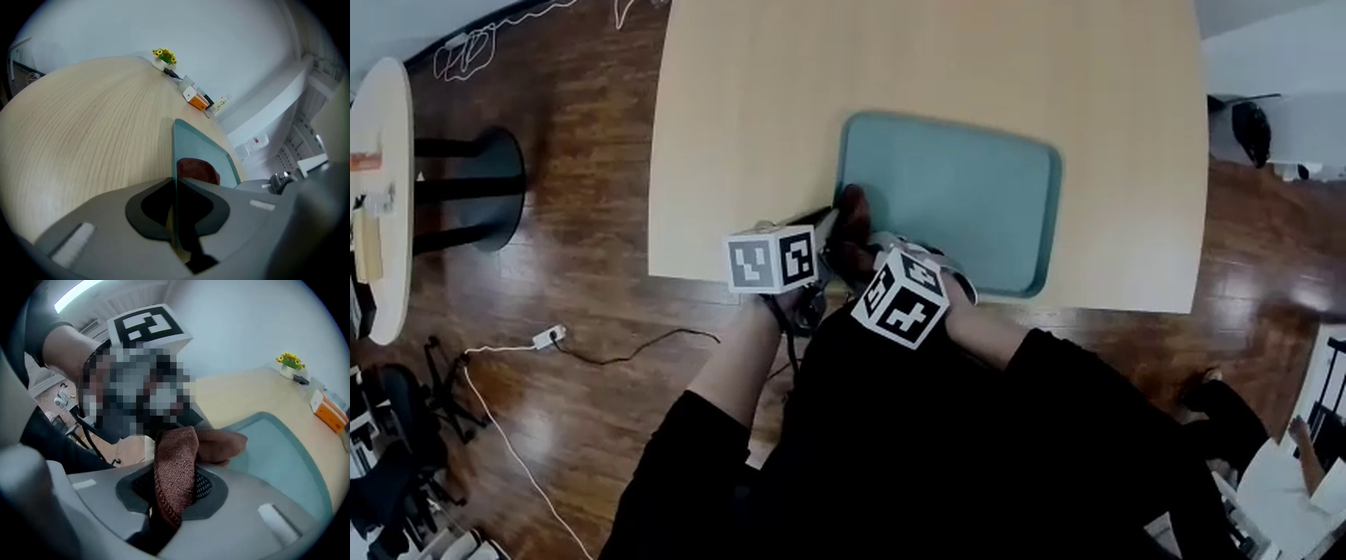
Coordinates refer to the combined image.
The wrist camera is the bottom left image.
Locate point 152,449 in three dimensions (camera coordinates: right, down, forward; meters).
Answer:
(-0.041, 0.059, 0.144)

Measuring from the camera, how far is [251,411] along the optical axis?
14.9 centimetres

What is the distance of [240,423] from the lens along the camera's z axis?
0.132 metres

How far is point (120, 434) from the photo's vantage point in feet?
0.320

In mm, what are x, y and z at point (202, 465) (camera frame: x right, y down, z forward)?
(25, 43, 66)

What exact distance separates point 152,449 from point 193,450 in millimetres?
101

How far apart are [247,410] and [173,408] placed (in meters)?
0.183

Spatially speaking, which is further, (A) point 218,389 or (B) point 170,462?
(A) point 218,389

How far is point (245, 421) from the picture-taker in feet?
0.424

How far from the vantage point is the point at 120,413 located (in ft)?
0.269

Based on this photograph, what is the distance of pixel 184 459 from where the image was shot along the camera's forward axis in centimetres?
6.5

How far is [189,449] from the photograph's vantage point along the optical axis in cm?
6.8

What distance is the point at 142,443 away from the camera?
42.91 inches

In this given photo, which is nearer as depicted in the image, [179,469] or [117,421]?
[179,469]

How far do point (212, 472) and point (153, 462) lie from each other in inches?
2.07

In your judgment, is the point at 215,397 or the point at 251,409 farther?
the point at 215,397

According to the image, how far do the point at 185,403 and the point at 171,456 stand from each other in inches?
2.27
